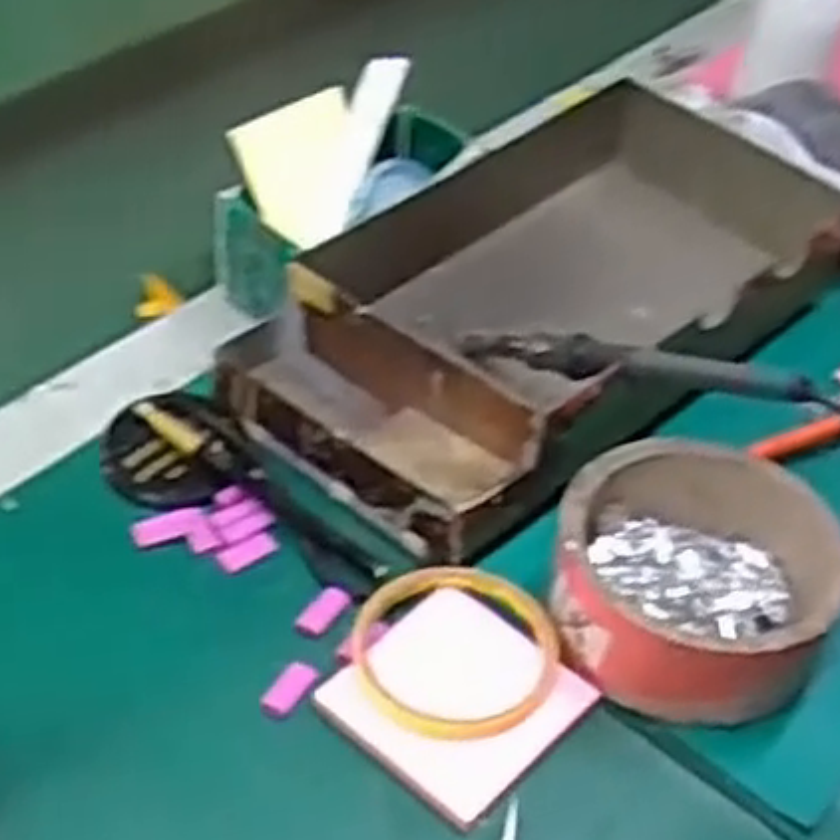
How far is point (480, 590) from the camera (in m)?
0.61
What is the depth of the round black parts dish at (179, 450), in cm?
68.7
